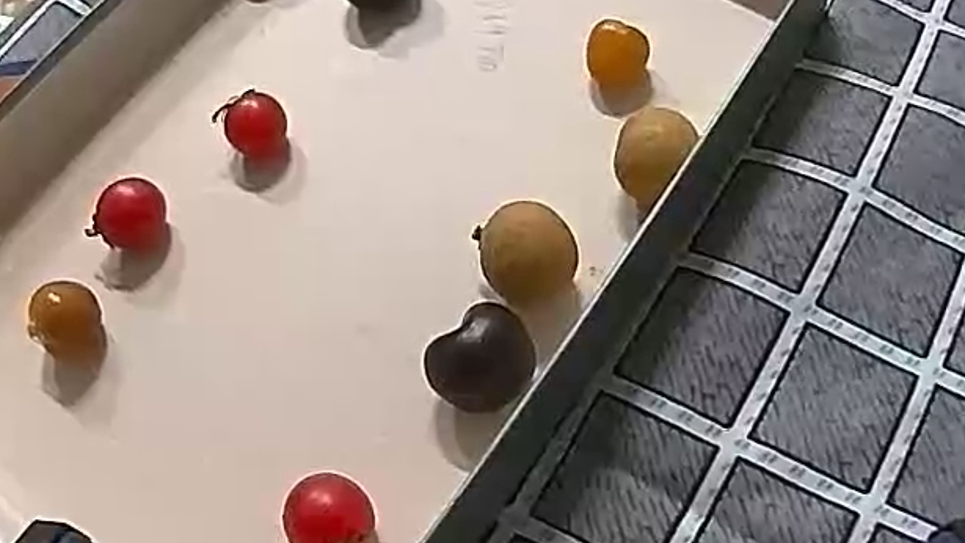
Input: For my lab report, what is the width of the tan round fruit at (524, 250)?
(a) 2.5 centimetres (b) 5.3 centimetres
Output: a
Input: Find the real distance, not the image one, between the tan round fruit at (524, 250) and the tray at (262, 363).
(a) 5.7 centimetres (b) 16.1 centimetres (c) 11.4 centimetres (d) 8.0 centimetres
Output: d
